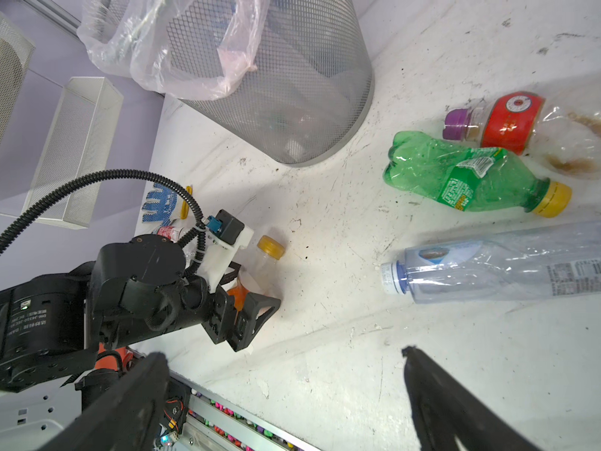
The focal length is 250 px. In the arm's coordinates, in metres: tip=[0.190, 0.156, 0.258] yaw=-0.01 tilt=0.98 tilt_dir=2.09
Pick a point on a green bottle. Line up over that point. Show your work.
Green bottle: pixel (470, 179)
Spot straight below the gripper: (413, 329)
Offset right in the image ≈ 0.081 m
Offset up in the image ≈ 0.134 m
Image right, in the arm's axes = (cos(yaw), sin(yaw)) = (cos(-0.01), sin(-0.01)) = (1.000, -0.010)
Image up, in the arm's axes = (-sin(yaw), cos(yaw)) = (0.010, 1.000)
Move = offset right × image right + offset up × image up = 0.081 × (1.000, -0.010) + 0.134 × (0.010, 1.000) = (0.082, 0.133) m
Goal = tip + move = (0.190, 0.156) + (0.082, 0.133) = (0.272, 0.289) m
Distance to move = √(0.082² + 0.133²) = 0.156 m
Lined up already (within 0.02 m)? 0.156 ≥ 0.02, so no
